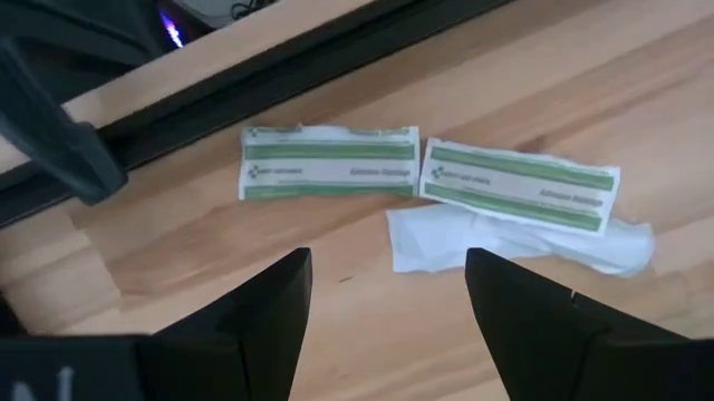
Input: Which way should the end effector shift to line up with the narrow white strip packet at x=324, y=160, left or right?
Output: left
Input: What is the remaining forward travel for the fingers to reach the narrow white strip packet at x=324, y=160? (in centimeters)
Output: roughly 7.0 cm
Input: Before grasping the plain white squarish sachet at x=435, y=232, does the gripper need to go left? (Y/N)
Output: N
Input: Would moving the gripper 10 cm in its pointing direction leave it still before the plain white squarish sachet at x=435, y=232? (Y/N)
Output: N
